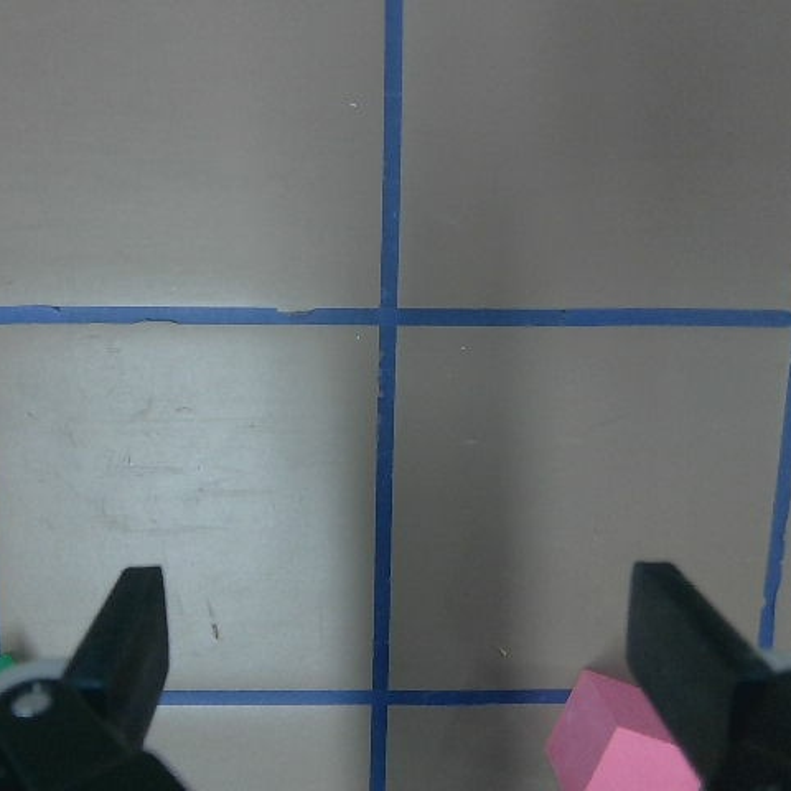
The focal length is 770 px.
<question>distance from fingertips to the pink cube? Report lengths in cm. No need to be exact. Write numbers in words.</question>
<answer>Thirty-three centimetres.</answer>
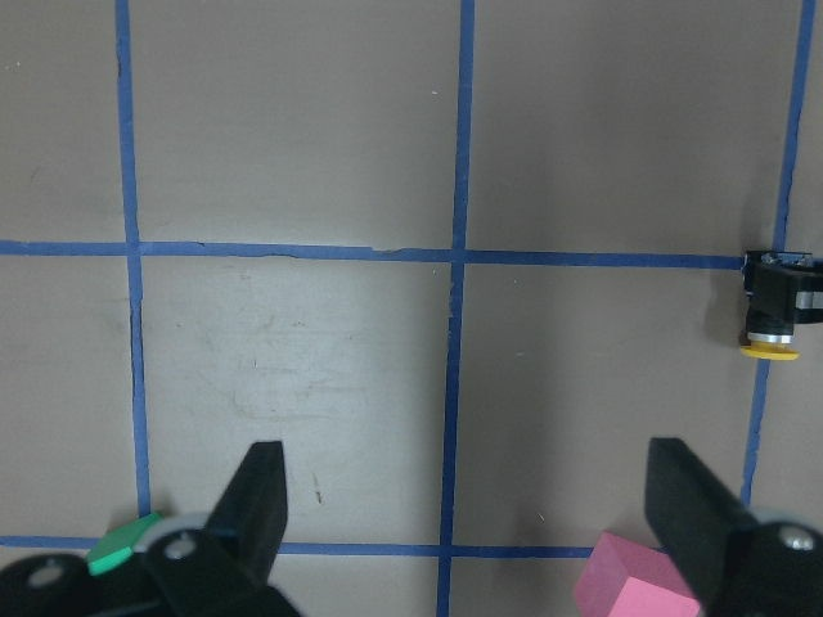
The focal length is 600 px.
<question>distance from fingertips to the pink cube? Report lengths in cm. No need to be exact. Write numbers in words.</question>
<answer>Thirty-four centimetres.</answer>
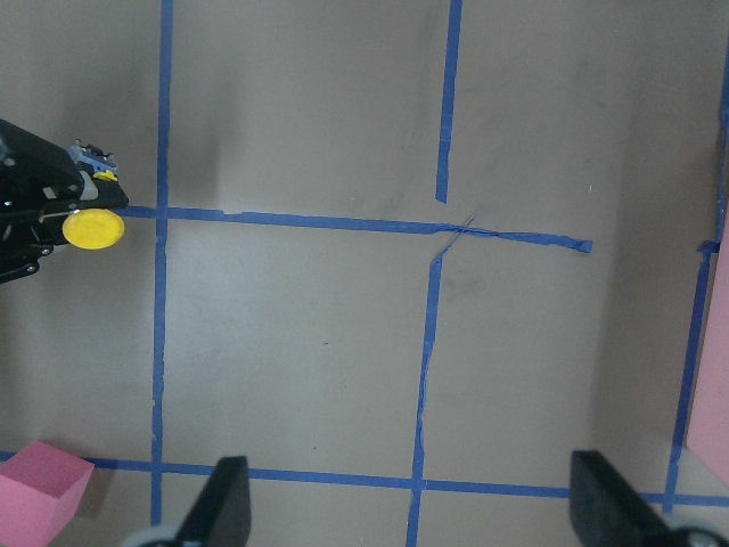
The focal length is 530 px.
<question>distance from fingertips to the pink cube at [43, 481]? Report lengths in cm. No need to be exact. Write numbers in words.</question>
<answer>Forty-two centimetres.</answer>
